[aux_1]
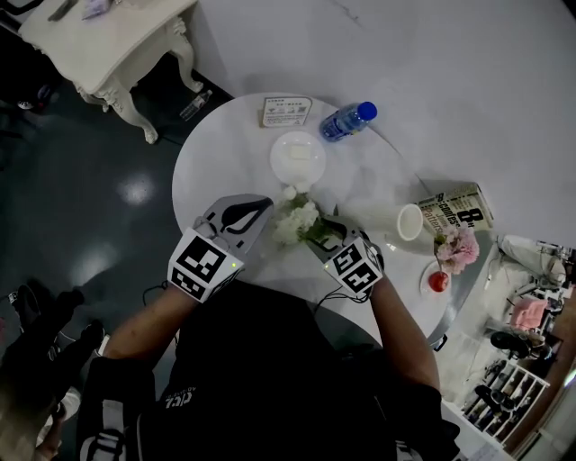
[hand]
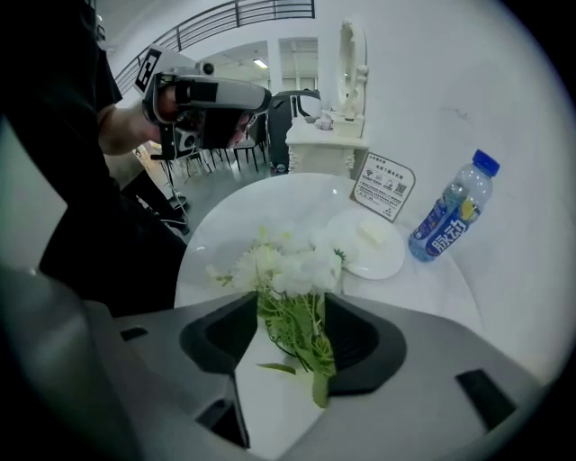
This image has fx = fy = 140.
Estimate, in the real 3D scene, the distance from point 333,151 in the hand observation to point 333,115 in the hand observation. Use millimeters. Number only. 357
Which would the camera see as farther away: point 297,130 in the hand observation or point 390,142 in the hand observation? point 297,130 in the hand observation
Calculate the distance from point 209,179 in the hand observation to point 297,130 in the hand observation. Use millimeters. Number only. 1846
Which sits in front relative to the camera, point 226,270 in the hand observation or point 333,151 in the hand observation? point 226,270 in the hand observation
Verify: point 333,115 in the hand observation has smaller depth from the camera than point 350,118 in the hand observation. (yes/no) no
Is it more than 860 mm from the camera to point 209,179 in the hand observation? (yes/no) yes
